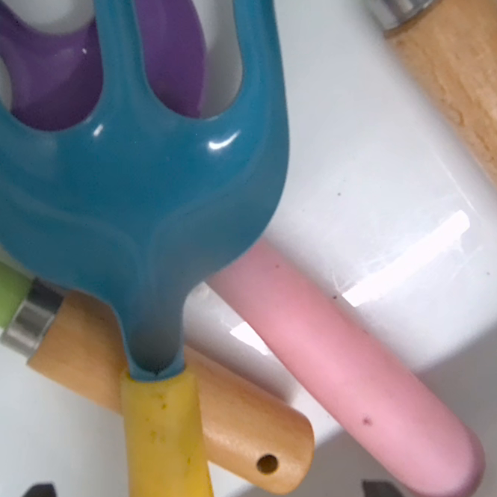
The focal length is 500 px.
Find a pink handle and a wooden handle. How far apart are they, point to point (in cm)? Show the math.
Pink handle: pixel (390, 412), depth ≈ 13.1 cm
Wooden handle: pixel (465, 51), depth ≈ 10.8 cm
Offset in the image plane ≈ 8.1 cm
Depth offset = 13.1 - 10.8 = 2.3 cm
Straight-line distance = √(offset in the image plane² + depth offset²) = √(8.1² + 2.3²) = 8.4 cm
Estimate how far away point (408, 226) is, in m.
0.14
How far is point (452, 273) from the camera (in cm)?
14.8
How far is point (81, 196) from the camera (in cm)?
10.8
